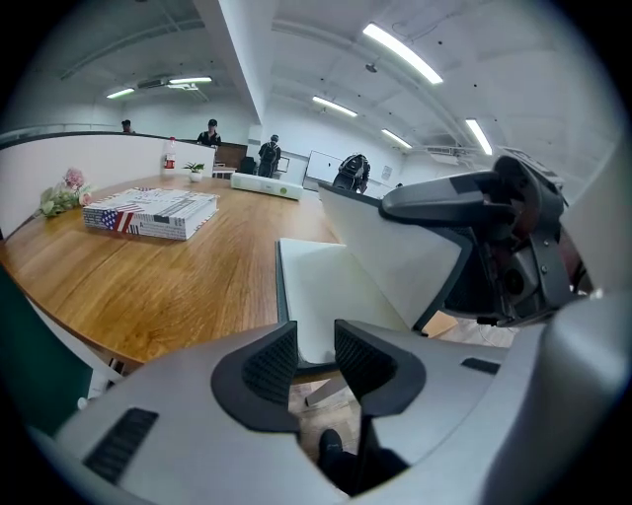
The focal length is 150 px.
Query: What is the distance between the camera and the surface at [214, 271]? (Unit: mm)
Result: approx. 151 mm
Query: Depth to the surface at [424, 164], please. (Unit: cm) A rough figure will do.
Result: approx. 412 cm
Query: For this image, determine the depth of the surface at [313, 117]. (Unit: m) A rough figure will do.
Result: approx. 3.75 m
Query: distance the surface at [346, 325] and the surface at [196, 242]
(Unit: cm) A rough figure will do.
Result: approx. 22 cm
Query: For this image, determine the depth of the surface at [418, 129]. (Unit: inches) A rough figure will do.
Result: approx. 127 in
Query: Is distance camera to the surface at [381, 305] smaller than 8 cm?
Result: no
